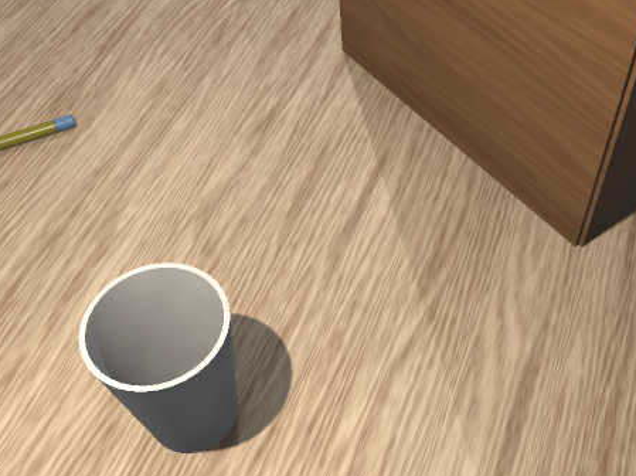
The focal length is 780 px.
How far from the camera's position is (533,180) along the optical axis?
0.53 m

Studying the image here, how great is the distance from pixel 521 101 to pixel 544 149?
0.04 m

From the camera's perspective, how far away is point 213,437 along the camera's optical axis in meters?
0.44

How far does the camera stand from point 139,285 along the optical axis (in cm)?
41.8

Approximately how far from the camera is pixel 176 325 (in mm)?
447

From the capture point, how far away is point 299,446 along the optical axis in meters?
0.45

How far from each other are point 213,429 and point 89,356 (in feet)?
0.29

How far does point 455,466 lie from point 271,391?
117 mm

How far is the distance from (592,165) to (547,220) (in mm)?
77

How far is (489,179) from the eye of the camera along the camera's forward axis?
0.57 metres

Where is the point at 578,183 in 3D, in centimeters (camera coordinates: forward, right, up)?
(48.5, 16.5, 3.4)

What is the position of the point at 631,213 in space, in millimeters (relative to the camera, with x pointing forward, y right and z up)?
(536, 219, 17)

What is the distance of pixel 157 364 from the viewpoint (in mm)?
461

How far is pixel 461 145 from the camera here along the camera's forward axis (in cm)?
58.1
